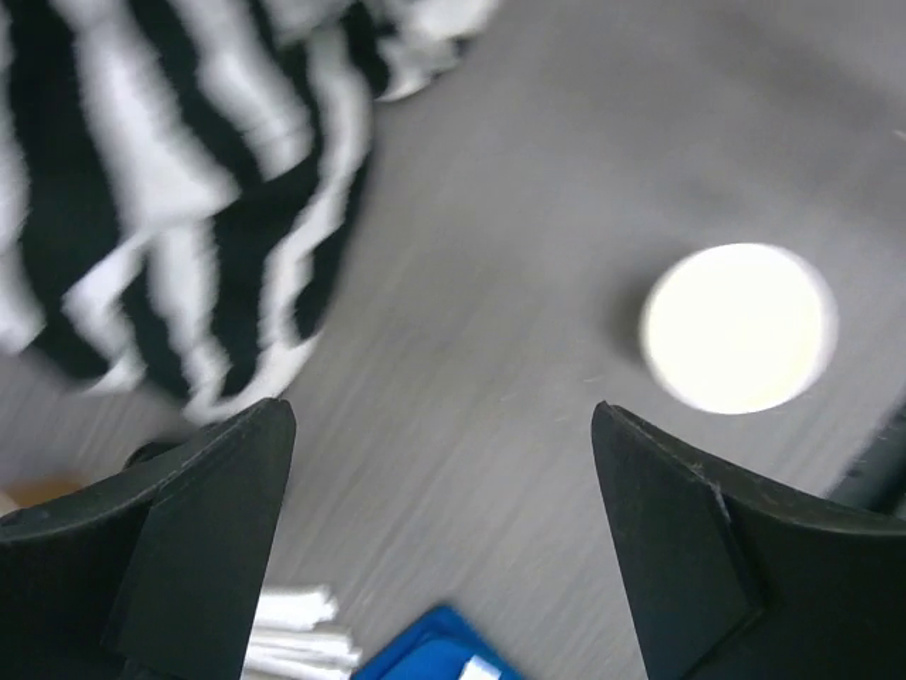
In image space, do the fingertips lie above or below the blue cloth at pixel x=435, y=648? above
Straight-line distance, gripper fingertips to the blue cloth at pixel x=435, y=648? 31.9 cm
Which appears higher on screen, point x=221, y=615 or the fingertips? the fingertips
